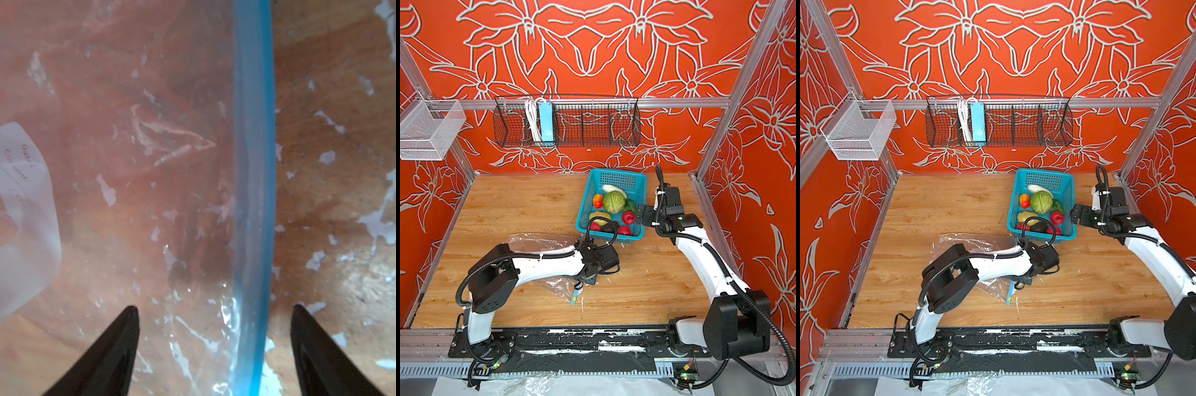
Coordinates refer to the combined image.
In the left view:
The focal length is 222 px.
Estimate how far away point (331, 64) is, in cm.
9.2
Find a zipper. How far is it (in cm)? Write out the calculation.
Location: (253, 172)
Endpoints: (235, 197), (275, 198)
Size in the image = √((275 - 235)² + (198 - 197)²) = 40 px
Actual size ≈ 2.0 cm
Distance = focal length · actual size / size in the image = 222 · 2.0 / 40 = 11.1 cm
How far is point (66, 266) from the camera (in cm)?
15.5
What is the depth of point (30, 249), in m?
0.17
